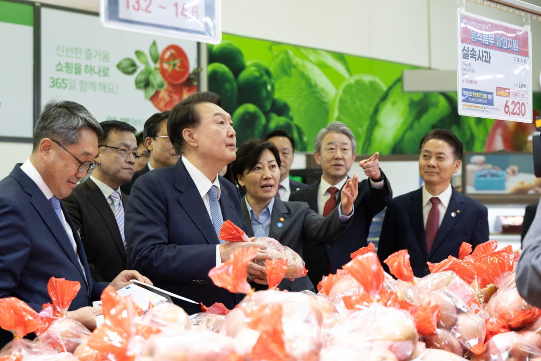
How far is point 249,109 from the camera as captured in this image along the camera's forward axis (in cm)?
638

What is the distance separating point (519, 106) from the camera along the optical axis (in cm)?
320

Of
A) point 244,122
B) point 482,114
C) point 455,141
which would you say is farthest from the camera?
point 244,122

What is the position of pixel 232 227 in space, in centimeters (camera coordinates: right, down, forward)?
(-13, 16, 191)

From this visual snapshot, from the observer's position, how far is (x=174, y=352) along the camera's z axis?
101cm

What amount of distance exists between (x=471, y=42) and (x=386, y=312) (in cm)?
221

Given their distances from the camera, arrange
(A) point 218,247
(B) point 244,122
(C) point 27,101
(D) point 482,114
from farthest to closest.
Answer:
(B) point 244,122
(C) point 27,101
(D) point 482,114
(A) point 218,247

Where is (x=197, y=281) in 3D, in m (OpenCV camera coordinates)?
(-0.27, 0.38, 2.15)

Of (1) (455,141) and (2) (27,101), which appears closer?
(1) (455,141)

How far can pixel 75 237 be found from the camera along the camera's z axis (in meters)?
2.16

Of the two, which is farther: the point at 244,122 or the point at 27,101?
the point at 244,122

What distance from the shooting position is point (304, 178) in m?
5.65

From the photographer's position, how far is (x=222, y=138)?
2391 millimetres

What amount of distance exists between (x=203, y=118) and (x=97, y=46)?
136 inches

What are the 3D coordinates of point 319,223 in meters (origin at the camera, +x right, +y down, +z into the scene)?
(0.25, 0.22, 2.97)

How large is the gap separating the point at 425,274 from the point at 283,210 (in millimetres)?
892

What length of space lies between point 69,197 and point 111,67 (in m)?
2.76

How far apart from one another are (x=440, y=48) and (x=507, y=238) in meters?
3.48

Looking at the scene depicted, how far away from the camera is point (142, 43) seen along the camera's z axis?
568cm

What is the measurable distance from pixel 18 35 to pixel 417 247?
385cm

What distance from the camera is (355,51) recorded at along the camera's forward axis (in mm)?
7363

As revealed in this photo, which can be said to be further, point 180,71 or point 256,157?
point 180,71

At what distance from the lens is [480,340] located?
54.0 inches
